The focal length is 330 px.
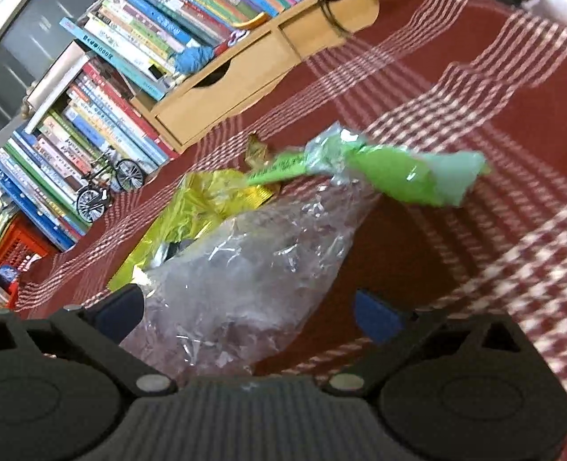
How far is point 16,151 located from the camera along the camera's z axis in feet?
1.566

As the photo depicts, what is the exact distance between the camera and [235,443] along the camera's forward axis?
43mm

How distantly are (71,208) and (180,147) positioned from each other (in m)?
0.278

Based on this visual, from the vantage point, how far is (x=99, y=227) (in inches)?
19.85

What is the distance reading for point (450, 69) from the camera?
23.2cm

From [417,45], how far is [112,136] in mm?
515

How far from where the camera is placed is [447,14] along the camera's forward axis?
0.906 feet

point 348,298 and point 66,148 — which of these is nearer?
point 348,298

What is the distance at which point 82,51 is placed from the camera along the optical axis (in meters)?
0.425

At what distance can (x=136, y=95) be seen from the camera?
0.479 metres

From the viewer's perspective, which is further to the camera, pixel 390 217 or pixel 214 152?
pixel 214 152

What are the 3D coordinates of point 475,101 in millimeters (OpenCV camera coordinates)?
(140, -88, 196)

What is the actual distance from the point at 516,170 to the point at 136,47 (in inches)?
22.05

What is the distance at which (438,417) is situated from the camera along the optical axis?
0.047 metres

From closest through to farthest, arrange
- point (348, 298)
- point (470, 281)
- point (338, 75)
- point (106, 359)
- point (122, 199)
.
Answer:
1. point (106, 359)
2. point (470, 281)
3. point (348, 298)
4. point (338, 75)
5. point (122, 199)

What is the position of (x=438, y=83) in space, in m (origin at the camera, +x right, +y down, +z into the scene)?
(0.131, -0.117, 0.234)

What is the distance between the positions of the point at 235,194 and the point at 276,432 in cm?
21.9

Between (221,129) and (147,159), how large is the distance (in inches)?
7.09

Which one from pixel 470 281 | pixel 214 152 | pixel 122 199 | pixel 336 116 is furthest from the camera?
pixel 122 199

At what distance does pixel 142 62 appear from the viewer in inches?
18.52

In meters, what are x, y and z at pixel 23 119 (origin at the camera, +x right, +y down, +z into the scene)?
(-0.516, -0.216, 0.486)

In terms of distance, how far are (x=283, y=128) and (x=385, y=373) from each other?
311 millimetres

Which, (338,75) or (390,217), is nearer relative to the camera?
(390,217)
